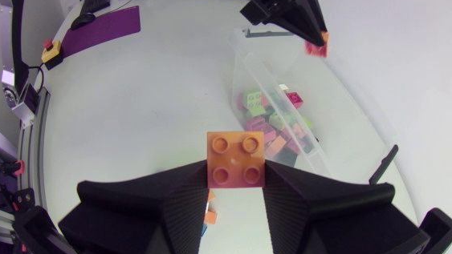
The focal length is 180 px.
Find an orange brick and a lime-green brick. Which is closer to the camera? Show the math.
Orange brick: pixel (234, 147), depth: about 9.2 cm
Lime-green brick: pixel (252, 100), depth: about 27.9 cm
Compare the depths: 9.2 < 27.9
Answer: orange brick
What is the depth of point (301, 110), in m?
0.391
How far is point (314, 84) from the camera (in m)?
0.405
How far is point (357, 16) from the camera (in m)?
0.411
